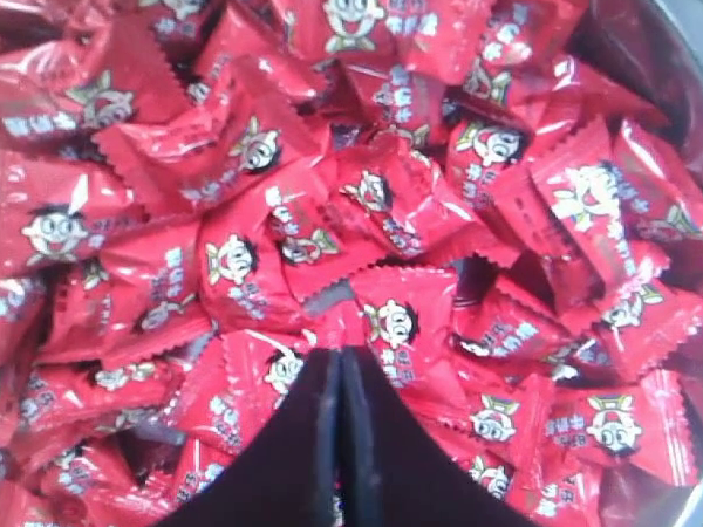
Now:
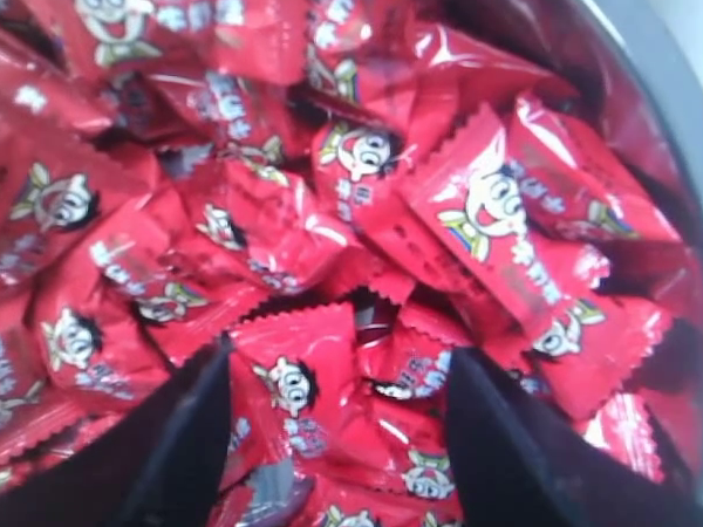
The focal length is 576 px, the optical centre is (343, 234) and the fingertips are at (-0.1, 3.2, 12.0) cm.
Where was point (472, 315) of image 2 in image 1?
[562, 282]
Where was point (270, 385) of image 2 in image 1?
[375, 322]
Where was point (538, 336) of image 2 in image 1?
[608, 309]
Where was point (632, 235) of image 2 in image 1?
[698, 235]
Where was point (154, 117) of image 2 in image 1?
[330, 97]
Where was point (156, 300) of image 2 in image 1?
[302, 241]
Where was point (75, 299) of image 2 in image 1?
[244, 228]
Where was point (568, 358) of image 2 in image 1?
[629, 330]
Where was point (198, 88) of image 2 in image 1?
[380, 79]
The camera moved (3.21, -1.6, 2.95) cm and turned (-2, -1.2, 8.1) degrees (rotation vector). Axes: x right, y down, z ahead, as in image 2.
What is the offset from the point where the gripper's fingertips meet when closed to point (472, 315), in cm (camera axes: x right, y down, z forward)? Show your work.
In image 1: (562, 282)
Lens distortion: small
With the camera's turn undone = (562, 282) rotated by (2, 1.2, -8.1) degrees = (579, 230)
Shift in x = 579 − 472 = 107 px
Pixels from centre = 579 − 343 = 236 px
Depth = (focal length × move right − pixels from centre × move ahead) / shift = (576 × 3.21 − 236 × 2.95) / 107 = (1848.96 − 696.2) / 107 = 1152.76 / 107 = 10.8 cm
Right of the camera = (x − centre x) × depth / focal length = (472 − 343) × 10.8 / 576 = 2.4 cm
Down from the camera = (y − centre y) × depth / focal length = (315 − 234) × 10.8 / 576 = 1.5 cm
From the fingertips = (right, down, depth) − fingertips = (2.4, 1.5, 10.8) − (-0.1, 3.2, 12.0) = (2.5, -1.7, -1.2) cm
Between the fingers? no
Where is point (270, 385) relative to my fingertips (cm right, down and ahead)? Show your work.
In image 1: (375, 322)
Lens distortion: small
With the camera's turn undone = (375, 322) rotated by (2, 1.2, -8.1) degrees = (398, 296)
Shift in x = 398 − 270 = 128 px
Pixels from centre = 398 − 343 = 55 px
Depth = (focal length × move right − pixels from centre × move ahead) / shift = (576 × 3.21 − 55 × 2.95) / 128 = (1848.96 − 162.25) / 128 = 1686.71 / 128 = 13.2 cm
Right of the camera = (x − centre x) × depth / focal length = (270 − 343) × 13.2 / 576 = -1.7 cm
Down from the camera = (y − centre y) × depth / focal length = (385 − 234) × 13.2 / 576 = 3.5 cm
From the fingertips = (right, down, depth) − fingertips = (-1.7, 3.5, 13.2) − (-0.1, 3.2, 12.0) = (-1.6, 0.3, 1.2) cm
Between the fingers? maybe
